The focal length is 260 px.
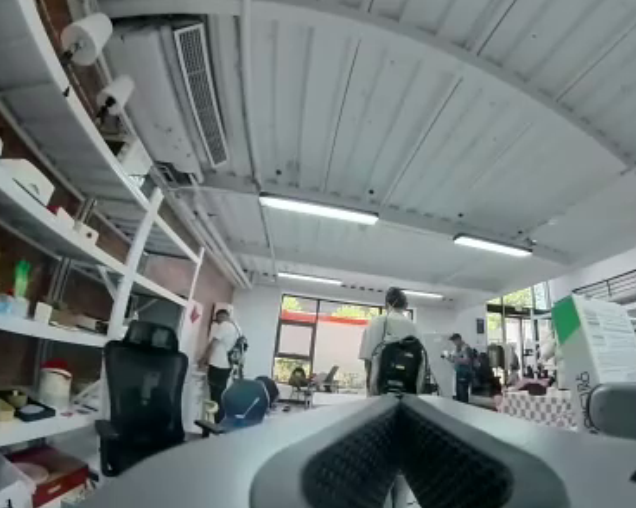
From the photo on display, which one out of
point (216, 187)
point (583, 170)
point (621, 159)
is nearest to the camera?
point (621, 159)

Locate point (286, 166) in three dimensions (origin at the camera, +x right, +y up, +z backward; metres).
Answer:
(-0.359, 0.921, -2.797)

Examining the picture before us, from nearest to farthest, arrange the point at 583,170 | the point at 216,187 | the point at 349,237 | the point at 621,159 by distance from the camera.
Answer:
the point at 621,159 < the point at 583,170 < the point at 216,187 < the point at 349,237

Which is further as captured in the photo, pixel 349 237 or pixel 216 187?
pixel 349 237

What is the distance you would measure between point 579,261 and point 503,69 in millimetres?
3788

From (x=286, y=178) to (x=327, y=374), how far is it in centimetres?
365.4

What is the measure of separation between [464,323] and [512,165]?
3623mm

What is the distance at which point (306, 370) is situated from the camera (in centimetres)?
490.8

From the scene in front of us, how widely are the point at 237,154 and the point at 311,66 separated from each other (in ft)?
4.339

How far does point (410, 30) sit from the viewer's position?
1210 millimetres

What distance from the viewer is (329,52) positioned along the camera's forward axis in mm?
1577

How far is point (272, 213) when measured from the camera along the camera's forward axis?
12.172ft

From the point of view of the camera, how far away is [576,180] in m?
1.779

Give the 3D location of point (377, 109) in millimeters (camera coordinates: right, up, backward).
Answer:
(420, 1162, -1919)

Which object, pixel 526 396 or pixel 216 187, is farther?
pixel 216 187

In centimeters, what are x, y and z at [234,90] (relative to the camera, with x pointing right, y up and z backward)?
(-73.2, 130.3, -200.1)

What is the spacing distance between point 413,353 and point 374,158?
1.832 meters

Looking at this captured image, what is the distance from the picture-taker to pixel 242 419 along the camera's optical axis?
2.178 meters

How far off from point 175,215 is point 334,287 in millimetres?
3153

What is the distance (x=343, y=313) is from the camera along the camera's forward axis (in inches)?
203.19

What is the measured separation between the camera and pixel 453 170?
89.93 inches

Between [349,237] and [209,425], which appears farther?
[349,237]

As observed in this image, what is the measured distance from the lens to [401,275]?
475.8 centimetres
